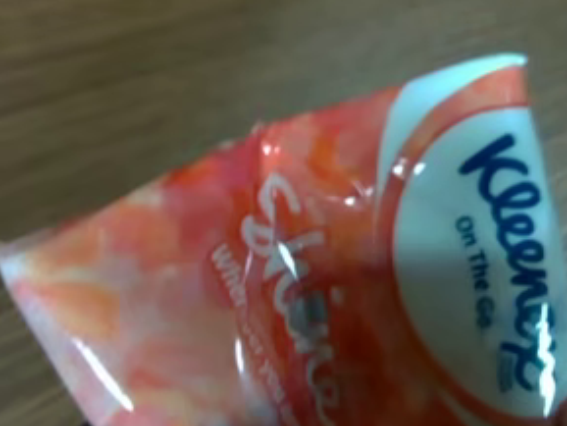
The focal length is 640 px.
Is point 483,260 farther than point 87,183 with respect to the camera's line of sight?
No

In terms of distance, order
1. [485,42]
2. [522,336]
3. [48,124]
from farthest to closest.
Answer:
[485,42] > [48,124] > [522,336]

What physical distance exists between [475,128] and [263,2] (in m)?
0.147

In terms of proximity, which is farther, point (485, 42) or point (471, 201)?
point (485, 42)

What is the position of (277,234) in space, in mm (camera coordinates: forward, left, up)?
(75, 0, -2)

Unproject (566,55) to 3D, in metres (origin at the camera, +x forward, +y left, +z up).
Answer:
(0.251, -0.119, 0.066)

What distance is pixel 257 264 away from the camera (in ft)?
0.245

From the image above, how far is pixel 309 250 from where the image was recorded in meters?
0.074

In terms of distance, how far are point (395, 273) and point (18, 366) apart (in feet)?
0.367

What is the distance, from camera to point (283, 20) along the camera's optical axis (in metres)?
0.202

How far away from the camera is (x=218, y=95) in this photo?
0.615ft

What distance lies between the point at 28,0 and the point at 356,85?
9.7 centimetres

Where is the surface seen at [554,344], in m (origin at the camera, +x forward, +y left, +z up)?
(0.067, -0.030, -0.014)

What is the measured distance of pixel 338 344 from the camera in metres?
0.075

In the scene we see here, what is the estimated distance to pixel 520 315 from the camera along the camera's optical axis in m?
0.067

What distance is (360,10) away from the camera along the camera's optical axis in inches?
8.45

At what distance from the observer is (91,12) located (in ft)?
0.589

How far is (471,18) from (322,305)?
0.194 meters

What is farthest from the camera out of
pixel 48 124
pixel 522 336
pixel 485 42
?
pixel 485 42

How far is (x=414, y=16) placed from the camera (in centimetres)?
22.4

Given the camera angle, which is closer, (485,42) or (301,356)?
(301,356)

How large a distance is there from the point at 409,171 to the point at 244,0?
0.144m
